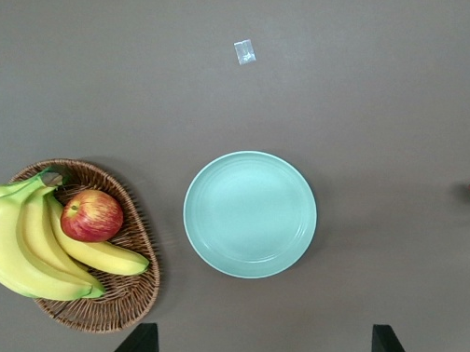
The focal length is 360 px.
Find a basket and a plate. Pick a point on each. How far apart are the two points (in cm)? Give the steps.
Basket: pixel (130, 296), depth ~ 57.4 cm
Plate: pixel (250, 212), depth ~ 55.5 cm
Difference across the image ~ 23.7 cm
Depth difference = 57.4 - 55.5 = 1.9 cm
Straight-line distance = sqrt(difference across the image**2 + depth difference**2) = sqrt(23.7**2 + 1.9**2) = 23.8 cm
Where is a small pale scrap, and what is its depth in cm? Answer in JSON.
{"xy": [243, 47], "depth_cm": 50.6}
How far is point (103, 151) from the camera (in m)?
0.534
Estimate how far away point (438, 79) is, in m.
0.521
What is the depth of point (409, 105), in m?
0.529
